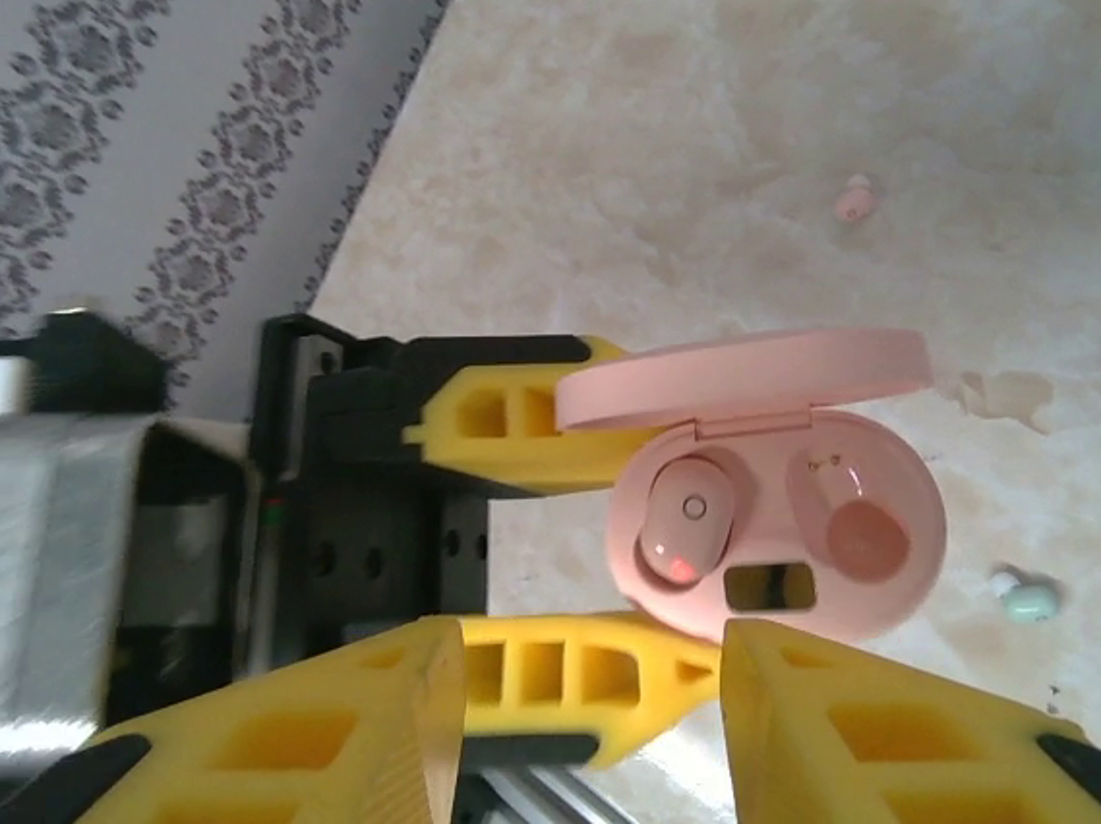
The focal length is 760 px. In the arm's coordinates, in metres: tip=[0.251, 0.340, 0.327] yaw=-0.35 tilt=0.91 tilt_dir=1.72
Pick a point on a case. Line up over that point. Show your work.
Case: at (792, 583)
Going straight down, the gripper lands at: (941, 624)
Gap right in the picture ≈ 0.011 m (measured parallel to the ground, though from here the point appears left of the landing spot)
Gap up in the picture ≈ 0.009 m
Picture right, in the arm's axes = (cos(yaw), sin(yaw)) = (cos(-0.35), sin(-0.35)) = (0.939, -0.343)
Picture up, in the arm's axes = (-sin(yaw), cos(yaw)) = (0.343, 0.939)
Move = gap right * picture right + gap up * picture up = 0.011 * (0.939, -0.343) + 0.009 * (0.343, 0.939) = (0.013, 0.005) m
New position = tip + move = (0.251, 0.340) + (0.013, 0.005) = (0.264, 0.345) m
Length of the move = sqrt(0.013^2 + 0.005^2) = 0.014 m
Already lined up (within 0.02 m)? 0.014 < 0.02, so yes
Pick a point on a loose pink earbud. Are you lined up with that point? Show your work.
Loose pink earbud: at (856, 198)
Going straight down, the gripper lands at: (941, 624)
Gap right in the picture ≈ -0.013 m
Gap up in the picture ≈ 0.224 m
Picture right, in the arm's axes = (cos(yaw), sin(yaw)) = (cos(-0.35), sin(-0.35)) = (0.939, -0.343)
Picture up, in the arm's axes = (-sin(yaw), cos(yaw)) = (0.343, 0.939)
Move = gap right * picture right + gap up * picture up = -0.013 * (0.939, -0.343) + 0.224 * (0.343, 0.939) = (0.065, 0.215) m
New position = tip + move = (0.251, 0.340) + (0.065, 0.215) = (0.316, 0.555) m
Length of the move = sqrt(0.065^2 + 0.215^2) = 0.225 m
Lined up (within 0.02 m)? 0.225 >= 0.02, so no
